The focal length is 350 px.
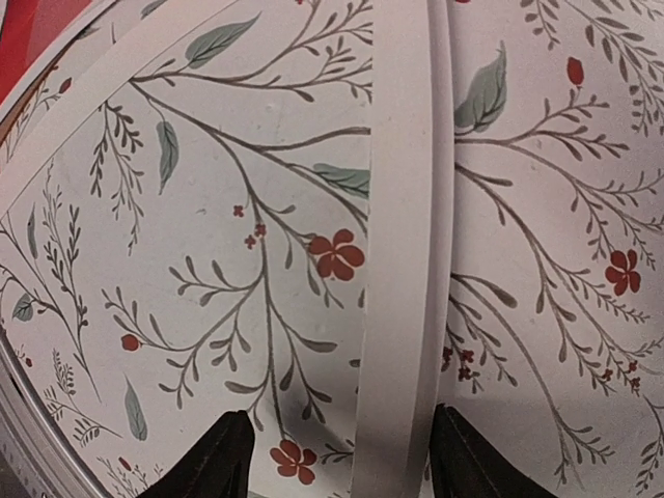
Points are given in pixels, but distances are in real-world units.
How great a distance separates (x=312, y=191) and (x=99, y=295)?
3.99 inches

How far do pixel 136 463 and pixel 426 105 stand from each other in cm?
18.5

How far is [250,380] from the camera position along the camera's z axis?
109 mm

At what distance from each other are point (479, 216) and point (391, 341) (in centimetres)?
4.2

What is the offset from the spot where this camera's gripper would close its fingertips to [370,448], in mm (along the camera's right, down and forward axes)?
(9, 6, -2)

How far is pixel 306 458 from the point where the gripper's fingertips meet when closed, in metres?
0.025

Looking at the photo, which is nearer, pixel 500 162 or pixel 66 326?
pixel 500 162

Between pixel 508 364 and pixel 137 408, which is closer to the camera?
pixel 508 364

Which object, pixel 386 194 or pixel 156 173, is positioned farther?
pixel 156 173

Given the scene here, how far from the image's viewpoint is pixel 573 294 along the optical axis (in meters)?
0.085

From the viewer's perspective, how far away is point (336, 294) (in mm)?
101

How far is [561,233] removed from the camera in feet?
0.281

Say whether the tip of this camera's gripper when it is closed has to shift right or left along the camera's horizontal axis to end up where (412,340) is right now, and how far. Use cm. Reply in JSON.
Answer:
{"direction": "right", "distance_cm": 1.9}

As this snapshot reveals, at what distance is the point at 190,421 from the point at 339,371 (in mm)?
65

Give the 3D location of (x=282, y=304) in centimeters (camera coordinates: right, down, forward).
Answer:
(-1.5, 1.7, 10.5)

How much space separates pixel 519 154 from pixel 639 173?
42 mm

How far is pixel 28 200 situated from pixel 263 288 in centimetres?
14.9

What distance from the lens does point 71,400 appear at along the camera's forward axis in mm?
135

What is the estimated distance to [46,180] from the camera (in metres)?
0.134

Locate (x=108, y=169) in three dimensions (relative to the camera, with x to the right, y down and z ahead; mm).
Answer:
(-92, -31, 122)

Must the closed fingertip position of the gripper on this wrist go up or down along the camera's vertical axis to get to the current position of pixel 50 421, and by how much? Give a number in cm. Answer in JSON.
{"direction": "down", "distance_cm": 5.0}

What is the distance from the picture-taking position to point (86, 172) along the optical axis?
0.125m

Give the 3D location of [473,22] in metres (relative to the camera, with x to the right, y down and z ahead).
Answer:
(0.043, -0.069, 0.088)

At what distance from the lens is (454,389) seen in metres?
0.094

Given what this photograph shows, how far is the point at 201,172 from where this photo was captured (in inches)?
4.35
